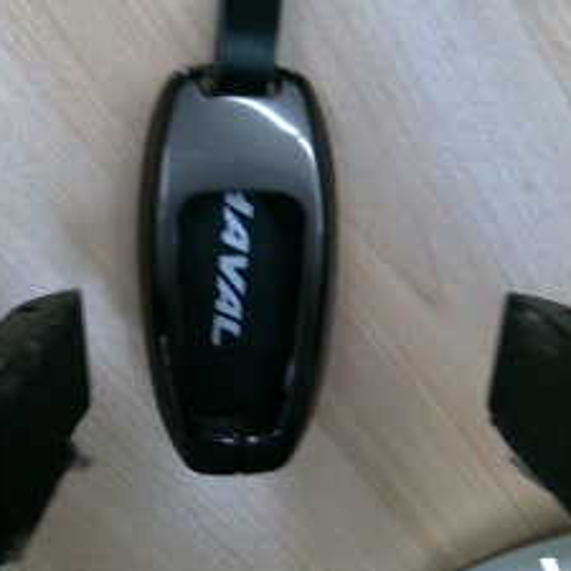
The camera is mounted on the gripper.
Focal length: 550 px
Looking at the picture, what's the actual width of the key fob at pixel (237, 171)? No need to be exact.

0.04m, roughly.

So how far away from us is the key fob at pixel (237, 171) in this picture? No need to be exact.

Estimated at 0.11m.

